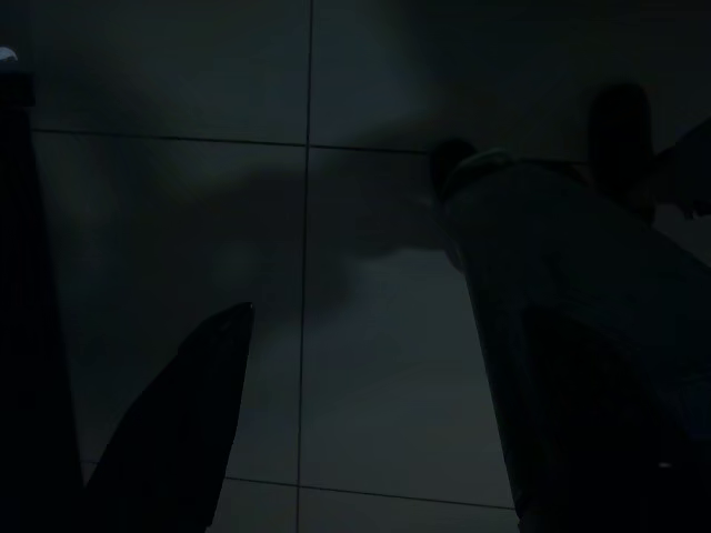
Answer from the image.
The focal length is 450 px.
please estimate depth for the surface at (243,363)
10.5 cm
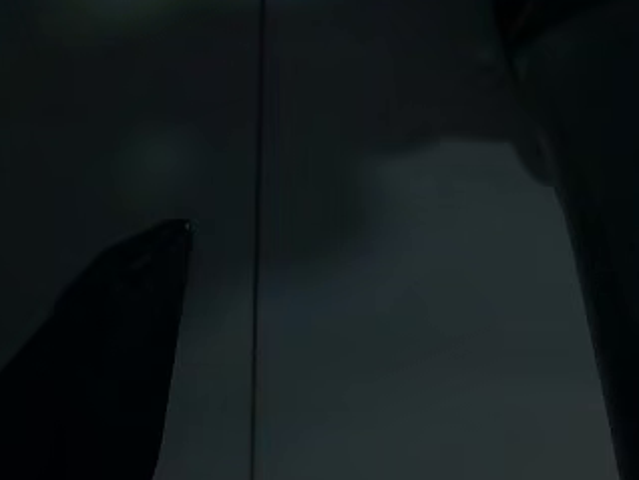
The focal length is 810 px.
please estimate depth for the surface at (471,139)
55.5 cm
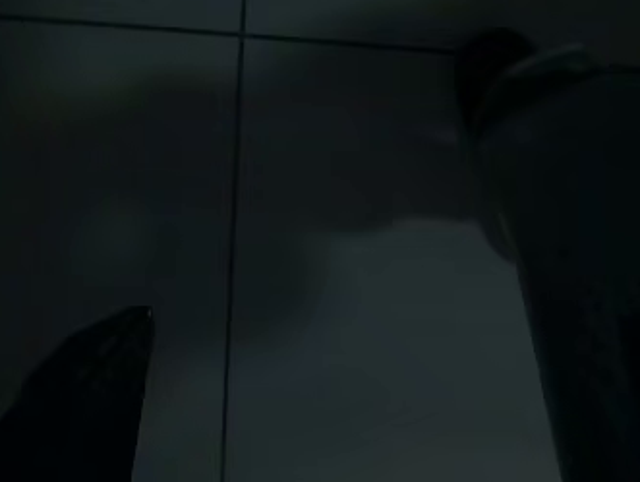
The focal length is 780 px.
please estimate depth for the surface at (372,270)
57.1 cm
